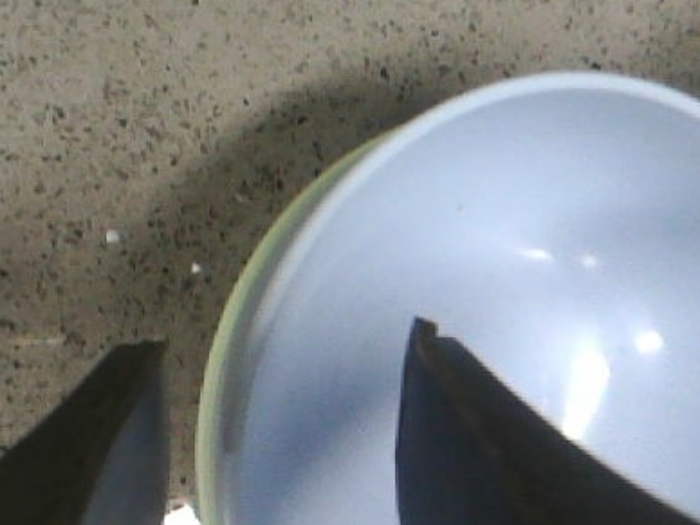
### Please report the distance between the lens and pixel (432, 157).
It's about 169 mm away.

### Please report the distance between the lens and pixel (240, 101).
It's about 222 mm away.

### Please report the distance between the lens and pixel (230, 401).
It's about 142 mm away.

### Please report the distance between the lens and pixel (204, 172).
It's about 218 mm away.

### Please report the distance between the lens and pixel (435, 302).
It's about 208 mm away.

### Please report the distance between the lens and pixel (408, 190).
It's about 176 mm away.

